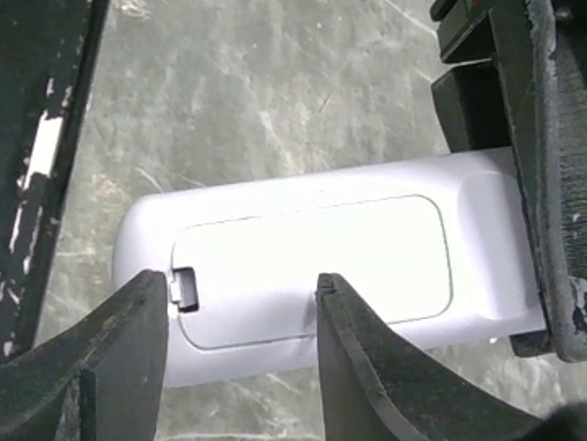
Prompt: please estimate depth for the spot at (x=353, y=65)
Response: approx. 16.3 in

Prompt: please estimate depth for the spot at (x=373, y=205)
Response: approx. 6.3 in

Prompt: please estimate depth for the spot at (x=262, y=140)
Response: approx. 14.9 in

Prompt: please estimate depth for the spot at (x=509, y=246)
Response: approx. 6.4 in

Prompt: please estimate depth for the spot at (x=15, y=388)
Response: approx. 3.3 in

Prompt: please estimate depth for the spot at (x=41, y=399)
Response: approx. 3.1 in

